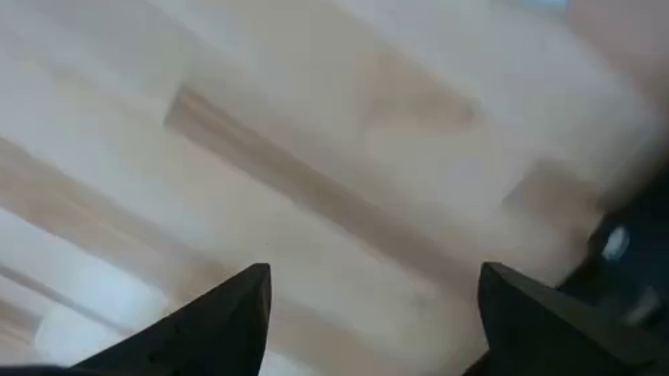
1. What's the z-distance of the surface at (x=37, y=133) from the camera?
20.9cm
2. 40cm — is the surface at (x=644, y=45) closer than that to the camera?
yes
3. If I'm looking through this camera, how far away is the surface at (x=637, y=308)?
20.4cm
